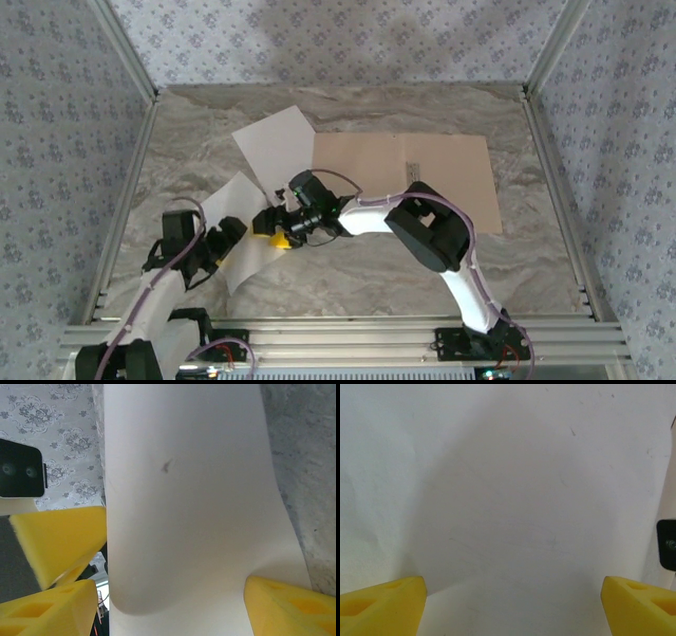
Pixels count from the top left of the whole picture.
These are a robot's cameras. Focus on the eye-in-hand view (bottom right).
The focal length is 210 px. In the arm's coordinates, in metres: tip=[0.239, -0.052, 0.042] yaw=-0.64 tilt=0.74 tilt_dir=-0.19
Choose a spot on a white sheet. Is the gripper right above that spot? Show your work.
White sheet: at (513, 499)
Spot straight below the gripper: (477, 564)
Gap right in the image ~ 0.025 m
Gap up in the image ~ 0.036 m
Image right, in the arm's axes = (cos(yaw), sin(yaw)) = (cos(-0.64), sin(-0.64)) = (0.802, -0.597)
Image up, in the arm's axes = (-sin(yaw), cos(yaw)) = (0.597, 0.802)
Move = gap right * image right + gap up * image up = 0.025 * (0.802, -0.597) + 0.036 * (0.597, 0.802) = (0.042, 0.014) m
Target = tip + move = (0.239, -0.052) + (0.042, 0.014) = (0.281, -0.038) m
Distance to move = sqrt(0.042**2 + 0.014**2) = 0.044 m
Lined up (within 0.02 m)? 0.044 >= 0.02, so no
